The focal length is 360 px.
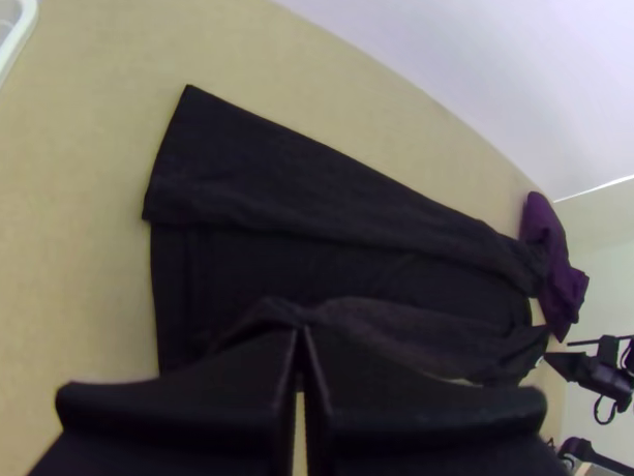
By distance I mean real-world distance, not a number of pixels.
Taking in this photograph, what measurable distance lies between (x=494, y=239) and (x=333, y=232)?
1.039 feet

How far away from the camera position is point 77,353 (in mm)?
204

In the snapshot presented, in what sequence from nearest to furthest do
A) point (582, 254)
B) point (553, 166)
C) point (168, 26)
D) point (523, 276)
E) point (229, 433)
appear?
point (229, 433) < point (168, 26) < point (523, 276) < point (553, 166) < point (582, 254)

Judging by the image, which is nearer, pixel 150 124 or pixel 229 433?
pixel 229 433

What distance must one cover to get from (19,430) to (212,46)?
0.396 meters

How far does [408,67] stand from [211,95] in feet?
1.602

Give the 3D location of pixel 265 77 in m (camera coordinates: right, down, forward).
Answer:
(-0.055, -0.176, 0.360)

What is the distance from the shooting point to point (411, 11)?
0.512m

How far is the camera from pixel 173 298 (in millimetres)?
254

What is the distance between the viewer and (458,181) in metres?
0.551

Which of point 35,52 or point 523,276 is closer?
point 35,52

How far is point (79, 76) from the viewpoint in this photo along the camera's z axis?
0.782 feet

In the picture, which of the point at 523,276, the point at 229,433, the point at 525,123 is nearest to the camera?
the point at 229,433

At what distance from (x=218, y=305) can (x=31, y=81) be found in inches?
10.23

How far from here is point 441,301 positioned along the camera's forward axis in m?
0.448

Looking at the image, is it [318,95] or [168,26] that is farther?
[318,95]

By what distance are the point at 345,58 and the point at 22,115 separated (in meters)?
0.402

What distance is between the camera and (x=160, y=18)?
0.973 feet

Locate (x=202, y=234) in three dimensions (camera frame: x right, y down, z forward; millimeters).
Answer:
(-92, -3, 277)

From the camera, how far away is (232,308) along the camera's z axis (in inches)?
11.09

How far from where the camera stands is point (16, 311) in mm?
181

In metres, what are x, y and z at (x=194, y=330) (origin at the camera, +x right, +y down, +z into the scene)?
(-0.094, 0.072, 0.259)

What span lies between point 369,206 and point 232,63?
8.53 inches
